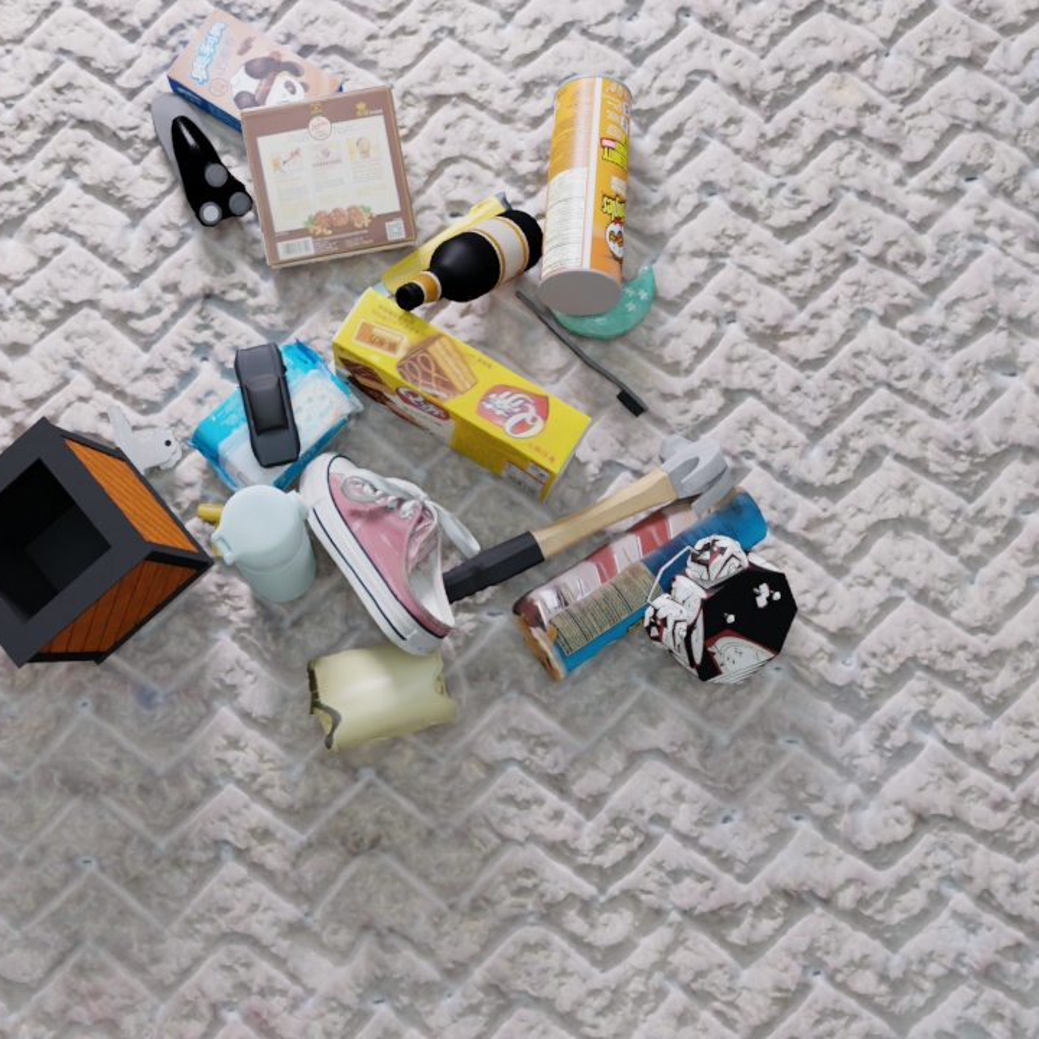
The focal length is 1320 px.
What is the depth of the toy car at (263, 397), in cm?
115.2
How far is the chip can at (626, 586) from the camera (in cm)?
116.5
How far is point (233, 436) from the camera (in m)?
1.169
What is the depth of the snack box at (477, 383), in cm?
117.9
